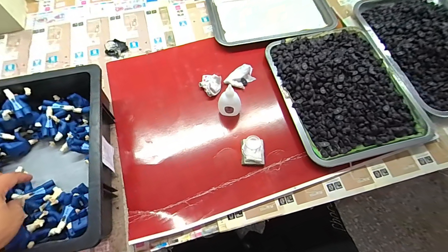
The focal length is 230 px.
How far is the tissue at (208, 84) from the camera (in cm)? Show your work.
Edge pixels: (198, 85), (221, 85)
True size: about 5.1 cm
Size in the image = 221 - 198 = 23 px
Distance = focal length * true size / size in the image = 230 * 5.1 / 23 = 51.0 cm
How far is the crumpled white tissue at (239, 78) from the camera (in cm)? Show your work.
Edge pixels: (226, 84), (249, 64)
True size: about 6.8 cm
Size in the image = sqrt((249 - 226)^2 + (84 - 64)^2) = 30 px
Distance = focal length * true size / size in the image = 230 * 6.8 / 30 = 52.1 cm
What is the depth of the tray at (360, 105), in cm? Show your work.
Edge pixels: (324, 31), (376, 155)
True size: about 29.2 cm
Size in the image = sqrt((376 - 324)^2 + (155 - 31)^2) = 134 px
Distance = focal length * true size / size in the image = 230 * 29.2 / 134 = 50.1 cm
